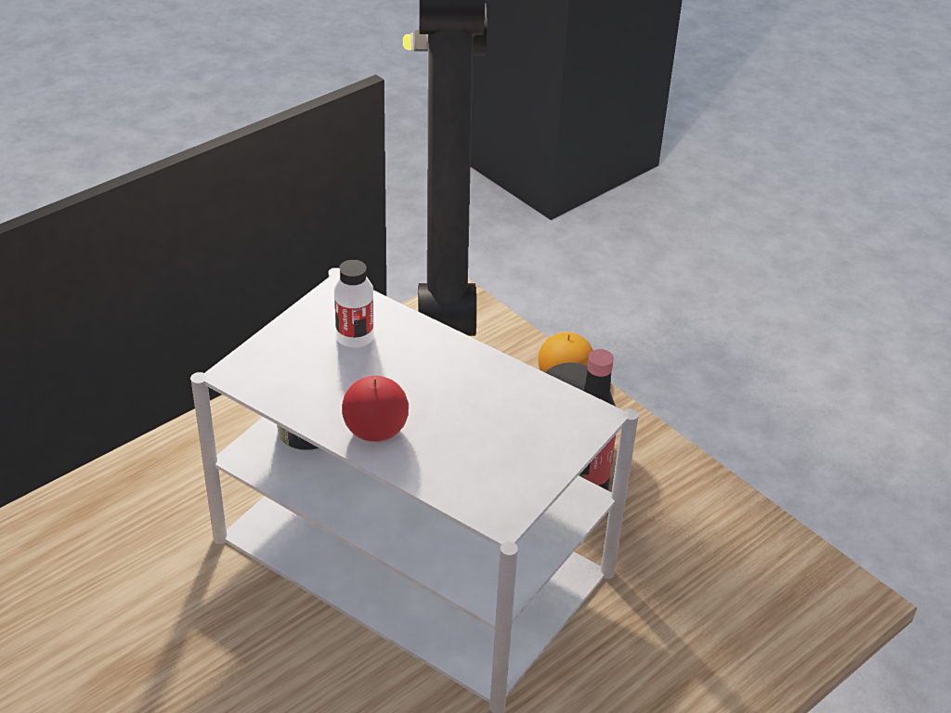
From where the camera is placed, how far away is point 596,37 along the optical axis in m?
3.04

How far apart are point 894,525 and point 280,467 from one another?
142.1cm

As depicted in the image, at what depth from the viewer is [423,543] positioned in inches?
60.59

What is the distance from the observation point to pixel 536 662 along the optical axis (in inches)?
62.64

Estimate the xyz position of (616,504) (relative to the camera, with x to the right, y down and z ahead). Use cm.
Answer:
(16.2, 17.1, 160.0)

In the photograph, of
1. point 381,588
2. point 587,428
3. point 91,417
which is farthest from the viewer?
point 91,417

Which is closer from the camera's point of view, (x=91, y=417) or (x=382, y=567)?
(x=382, y=567)

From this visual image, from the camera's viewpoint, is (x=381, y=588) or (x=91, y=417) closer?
(x=381, y=588)

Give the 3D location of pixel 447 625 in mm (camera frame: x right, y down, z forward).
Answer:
(-33, 314, 1619)

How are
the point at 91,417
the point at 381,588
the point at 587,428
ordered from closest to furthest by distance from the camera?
the point at 587,428
the point at 381,588
the point at 91,417

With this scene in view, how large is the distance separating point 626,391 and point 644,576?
1.18 m

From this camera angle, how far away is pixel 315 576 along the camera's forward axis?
65.60 inches

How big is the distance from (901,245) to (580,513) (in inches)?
76.88

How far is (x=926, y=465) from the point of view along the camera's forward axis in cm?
271.9

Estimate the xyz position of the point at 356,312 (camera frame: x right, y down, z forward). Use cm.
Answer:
(-13.3, -4.9, 154.9)

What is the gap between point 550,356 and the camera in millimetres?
1902

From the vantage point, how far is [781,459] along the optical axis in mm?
2719

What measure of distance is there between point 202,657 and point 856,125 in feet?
8.66

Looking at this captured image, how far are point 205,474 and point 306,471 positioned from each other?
0.395 feet

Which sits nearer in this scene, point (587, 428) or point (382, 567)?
point (587, 428)

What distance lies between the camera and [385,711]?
5.035 feet

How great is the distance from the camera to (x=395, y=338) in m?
1.60

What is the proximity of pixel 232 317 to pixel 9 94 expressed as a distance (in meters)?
1.84
